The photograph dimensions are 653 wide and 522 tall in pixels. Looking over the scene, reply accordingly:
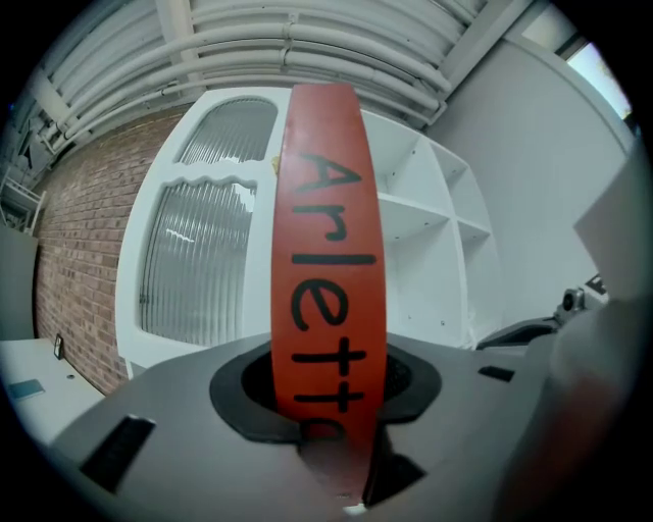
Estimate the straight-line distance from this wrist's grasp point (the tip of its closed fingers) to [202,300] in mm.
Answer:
185

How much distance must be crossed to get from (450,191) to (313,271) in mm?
823

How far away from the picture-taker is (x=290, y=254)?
0.198 ft

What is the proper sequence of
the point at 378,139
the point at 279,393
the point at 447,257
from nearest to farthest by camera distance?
the point at 279,393 → the point at 447,257 → the point at 378,139

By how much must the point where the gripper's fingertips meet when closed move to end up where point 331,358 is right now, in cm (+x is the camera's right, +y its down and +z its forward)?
(-0.6, -1.2, -5.3)

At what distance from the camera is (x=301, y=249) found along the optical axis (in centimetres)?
6.1

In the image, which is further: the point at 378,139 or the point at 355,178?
the point at 378,139

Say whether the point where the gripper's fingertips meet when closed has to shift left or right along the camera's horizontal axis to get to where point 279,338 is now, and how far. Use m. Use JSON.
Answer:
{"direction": "left", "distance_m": 0.027}

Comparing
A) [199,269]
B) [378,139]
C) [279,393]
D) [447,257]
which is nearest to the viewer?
[279,393]

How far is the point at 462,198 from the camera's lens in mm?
504

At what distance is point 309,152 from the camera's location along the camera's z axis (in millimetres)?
68

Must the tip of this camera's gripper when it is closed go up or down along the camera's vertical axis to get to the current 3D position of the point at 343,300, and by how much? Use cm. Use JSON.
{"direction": "up", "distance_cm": 3.7}

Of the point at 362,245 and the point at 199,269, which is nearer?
the point at 362,245

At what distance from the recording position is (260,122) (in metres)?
0.238

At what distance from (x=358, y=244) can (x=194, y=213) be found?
0.255m

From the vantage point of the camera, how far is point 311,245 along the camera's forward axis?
0.062 m

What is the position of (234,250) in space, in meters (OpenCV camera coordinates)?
(-0.125, -0.011, 0.191)

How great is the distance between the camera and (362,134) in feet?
0.236

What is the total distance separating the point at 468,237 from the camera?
17.27 inches

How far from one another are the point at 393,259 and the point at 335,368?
0.537m

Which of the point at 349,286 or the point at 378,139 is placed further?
the point at 378,139

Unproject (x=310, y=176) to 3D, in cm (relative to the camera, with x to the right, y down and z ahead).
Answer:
(-0.7, -3.7, 6.6)

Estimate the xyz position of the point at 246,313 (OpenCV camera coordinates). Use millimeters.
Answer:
(-101, 70, 175)

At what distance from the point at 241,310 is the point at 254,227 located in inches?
4.37

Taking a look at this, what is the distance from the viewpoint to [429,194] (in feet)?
1.296

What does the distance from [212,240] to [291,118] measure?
19.0 centimetres

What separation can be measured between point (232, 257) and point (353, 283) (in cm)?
18.9
